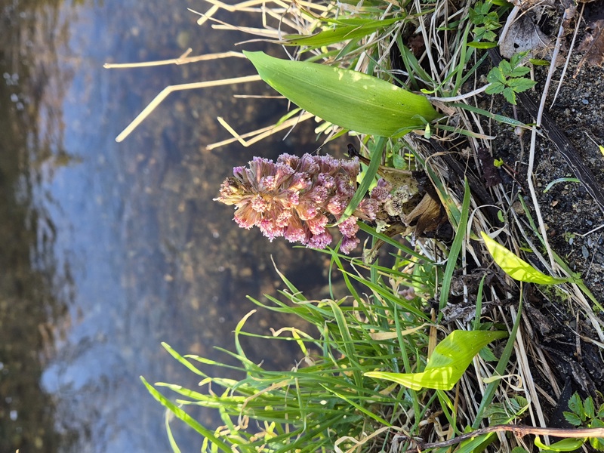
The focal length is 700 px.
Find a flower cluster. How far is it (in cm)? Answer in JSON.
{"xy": [300, 198], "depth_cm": 45.6}
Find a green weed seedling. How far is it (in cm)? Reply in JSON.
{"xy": [510, 78], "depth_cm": 44.7}
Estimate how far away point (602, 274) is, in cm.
45.0
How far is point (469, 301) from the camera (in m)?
0.504
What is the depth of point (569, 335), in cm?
46.9
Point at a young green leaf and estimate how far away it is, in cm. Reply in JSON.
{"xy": [345, 97], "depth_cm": 46.1}
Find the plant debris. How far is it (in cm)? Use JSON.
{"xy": [525, 38], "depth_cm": 44.5}
